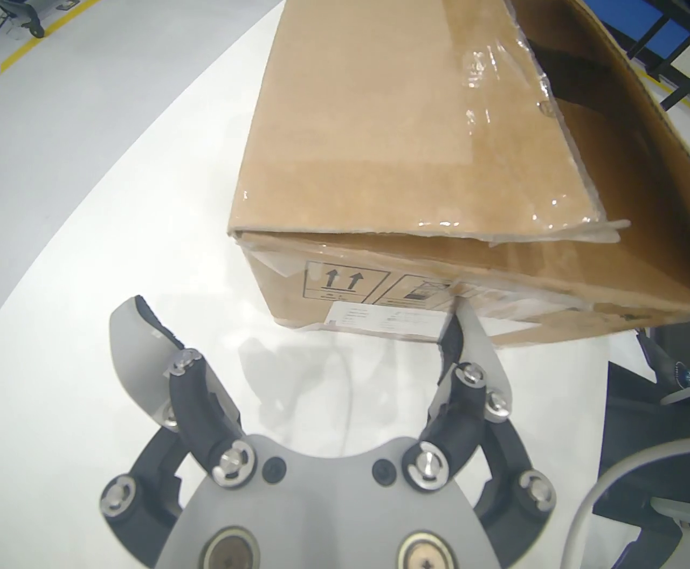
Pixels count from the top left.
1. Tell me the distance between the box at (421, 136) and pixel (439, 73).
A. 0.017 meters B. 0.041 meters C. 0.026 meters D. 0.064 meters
B
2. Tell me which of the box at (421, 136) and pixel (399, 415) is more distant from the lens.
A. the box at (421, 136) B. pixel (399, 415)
B
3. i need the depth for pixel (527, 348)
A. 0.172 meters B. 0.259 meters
B
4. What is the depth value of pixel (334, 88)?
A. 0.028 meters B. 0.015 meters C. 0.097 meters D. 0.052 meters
C
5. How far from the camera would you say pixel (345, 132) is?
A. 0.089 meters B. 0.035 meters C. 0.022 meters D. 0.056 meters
A
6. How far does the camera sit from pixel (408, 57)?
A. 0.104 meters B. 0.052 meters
A
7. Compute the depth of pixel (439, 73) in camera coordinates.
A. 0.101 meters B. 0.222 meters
A
